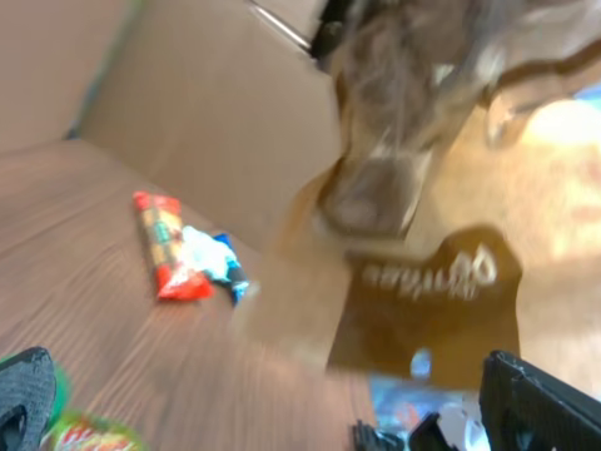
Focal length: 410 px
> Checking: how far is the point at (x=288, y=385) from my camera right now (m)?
About 0.643 m.
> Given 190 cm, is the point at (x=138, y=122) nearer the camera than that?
Yes.
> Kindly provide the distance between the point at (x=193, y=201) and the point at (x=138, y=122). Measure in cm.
roughly 21.9 cm
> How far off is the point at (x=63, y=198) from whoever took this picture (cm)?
About 67.3 cm from the camera.
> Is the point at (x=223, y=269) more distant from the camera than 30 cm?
Yes.
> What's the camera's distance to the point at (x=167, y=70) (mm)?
Around 859 mm.
